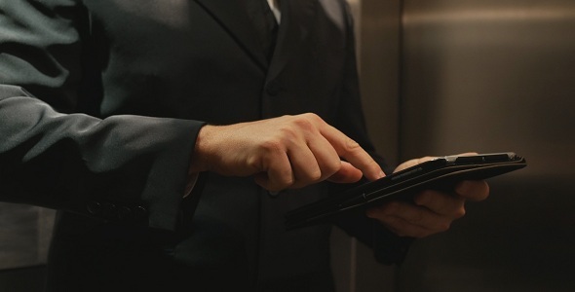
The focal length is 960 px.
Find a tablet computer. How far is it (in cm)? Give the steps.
Pixel: (406, 185)
Opposite edges: (286, 218), (523, 158)
Size in pixels = sqrt((523 - 286)^2 + (218 - 158)^2) = 244 px
Physical size ≈ 23.0 cm
Distance = focal length * physical size / size in pixels = 960 * 23.0 / 244 = 90.5 cm
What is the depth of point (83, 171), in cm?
88.6
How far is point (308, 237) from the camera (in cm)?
110.6
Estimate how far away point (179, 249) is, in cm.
100.0
